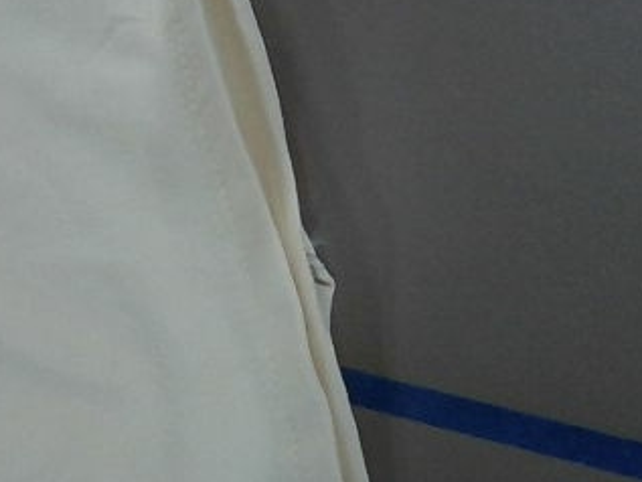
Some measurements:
Guess how far point x=578, y=341 is from the lens. In meters, please. Roughly 0.256 meters from the viewpoint.
Distance between point x=235, y=77 and point x=549, y=221 please
In meters, please. Looks like 0.097 meters.
Could you estimate how far point x=138, y=51 is from the camera, in meters? Roughly 0.278 meters.
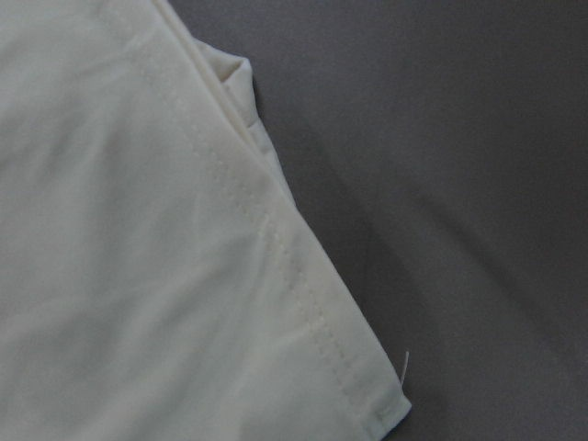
Guess how far point x=243, y=110 is from the lens. In meters, please. Roughly 0.152 meters from the viewpoint.
Distance between point x=205, y=214 and point x=483, y=157 please
In meters, please. Looks like 0.101 meters.
Could you estimate how far point x=234, y=422 is from the camera, in meters? Roughly 0.142 meters.
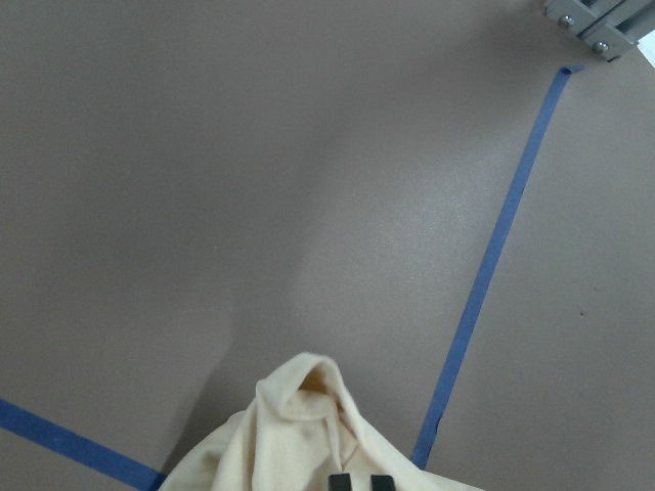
Guess how far point x=595, y=219 is from the lens. In meters, please. Roughly 0.321 meters from the viewpoint.
Distance between point x=174, y=23 and point x=439, y=347 please
In meters, please. Looks like 0.230 meters.
Could you estimate how far point x=174, y=23 is from the camera, in meters? Roughly 0.259 meters.
